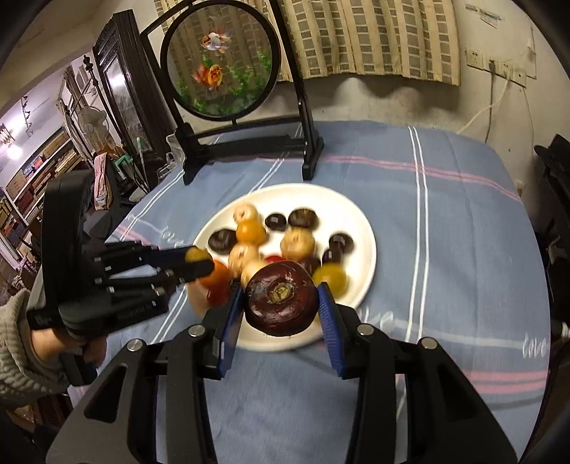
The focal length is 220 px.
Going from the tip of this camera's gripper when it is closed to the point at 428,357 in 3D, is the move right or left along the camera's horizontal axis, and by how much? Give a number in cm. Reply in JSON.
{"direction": "right", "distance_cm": 4.9}

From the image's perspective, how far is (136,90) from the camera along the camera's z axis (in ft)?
3.311

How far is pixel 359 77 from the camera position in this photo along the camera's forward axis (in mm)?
751

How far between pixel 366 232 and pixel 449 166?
0.250 meters

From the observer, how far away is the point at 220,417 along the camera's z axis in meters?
0.171

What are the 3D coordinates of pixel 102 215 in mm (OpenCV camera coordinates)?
(-1681, -162, 1524)

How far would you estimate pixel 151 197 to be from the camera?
539 mm

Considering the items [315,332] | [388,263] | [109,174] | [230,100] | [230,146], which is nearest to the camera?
[315,332]

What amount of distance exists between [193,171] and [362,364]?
611mm

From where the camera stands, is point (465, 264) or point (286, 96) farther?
point (286, 96)

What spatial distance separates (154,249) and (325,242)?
213 millimetres

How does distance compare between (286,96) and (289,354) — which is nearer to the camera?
(289,354)

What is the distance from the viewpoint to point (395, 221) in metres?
0.280

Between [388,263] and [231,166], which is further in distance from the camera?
[231,166]

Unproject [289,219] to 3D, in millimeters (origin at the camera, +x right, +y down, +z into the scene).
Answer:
(11, -20, 318)

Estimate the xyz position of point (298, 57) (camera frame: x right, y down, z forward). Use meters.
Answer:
(0.065, -0.714, 0.681)

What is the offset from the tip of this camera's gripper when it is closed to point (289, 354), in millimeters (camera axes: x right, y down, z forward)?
(7, 94, 81)

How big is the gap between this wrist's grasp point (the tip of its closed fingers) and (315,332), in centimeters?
9.5

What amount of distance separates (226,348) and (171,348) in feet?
0.068

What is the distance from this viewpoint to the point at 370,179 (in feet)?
1.150

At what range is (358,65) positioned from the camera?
64.7 cm

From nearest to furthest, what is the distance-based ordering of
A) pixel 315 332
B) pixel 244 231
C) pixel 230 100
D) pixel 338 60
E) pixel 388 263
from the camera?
1. pixel 315 332
2. pixel 388 263
3. pixel 244 231
4. pixel 230 100
5. pixel 338 60

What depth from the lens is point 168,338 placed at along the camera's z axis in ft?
0.845

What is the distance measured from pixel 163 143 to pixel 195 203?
4.270 ft

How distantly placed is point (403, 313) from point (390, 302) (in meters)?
0.021

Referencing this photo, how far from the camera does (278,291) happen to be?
0.366 ft

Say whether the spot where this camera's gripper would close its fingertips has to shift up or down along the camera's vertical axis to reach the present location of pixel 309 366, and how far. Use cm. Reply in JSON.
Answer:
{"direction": "down", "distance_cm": 10.1}
